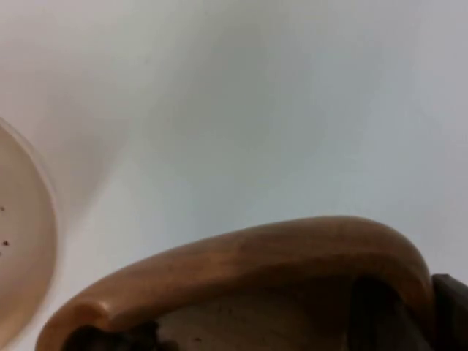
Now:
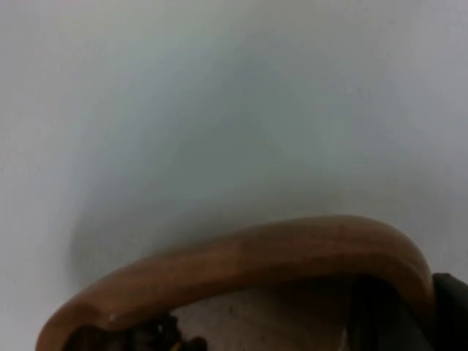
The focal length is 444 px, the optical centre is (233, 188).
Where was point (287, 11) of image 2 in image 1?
[264, 200]
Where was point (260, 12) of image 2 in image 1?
[255, 199]
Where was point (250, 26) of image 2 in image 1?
[250, 203]
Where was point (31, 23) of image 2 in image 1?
[175, 188]
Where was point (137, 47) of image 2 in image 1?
[209, 203]
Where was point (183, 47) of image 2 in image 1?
[225, 206]
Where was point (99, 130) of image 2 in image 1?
[189, 229]
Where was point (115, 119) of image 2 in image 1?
[195, 227]
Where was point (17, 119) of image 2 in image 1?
[161, 220]
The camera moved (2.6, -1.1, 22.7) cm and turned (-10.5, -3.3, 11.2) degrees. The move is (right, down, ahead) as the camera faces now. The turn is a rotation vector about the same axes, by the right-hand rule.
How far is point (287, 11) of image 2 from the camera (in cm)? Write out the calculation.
Match in image 1: (264, 200)
Lens distortion: small
With the camera's turn undone = (264, 200) rotated by (10.5, 3.3, -11.2) degrees = (284, 109)
Shift in y = 109 − 11 = 98 px
Pixels from centre = 109 − 188 = -79 px
Depth = (focal length × move down − pixels from centre × move ahead) ÷ shift = (444 × (-1.1) − (-79) × 22.7) ÷ 98 = (-488.4 − (-1793.3)) ÷ 98 = 1304.9 ÷ 98 = 13.3 cm
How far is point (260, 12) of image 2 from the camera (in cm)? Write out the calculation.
Match in image 1: (255, 199)
Lens distortion: small
With the camera's turn undone = (255, 199) rotated by (10.5, 3.3, -11.2) degrees = (275, 110)
Shift in y = 110 − 12 = 98 px
Pixels from centre = 110 − 188 = -78 px
Depth = (focal length × move down − pixels from centre × move ahead) ÷ shift = (444 × (-1.1) − (-78) × 22.7) ÷ 98 = (-488.4 − (-1770.6)) ÷ 98 = 1282.2 ÷ 98 = 13.1 cm
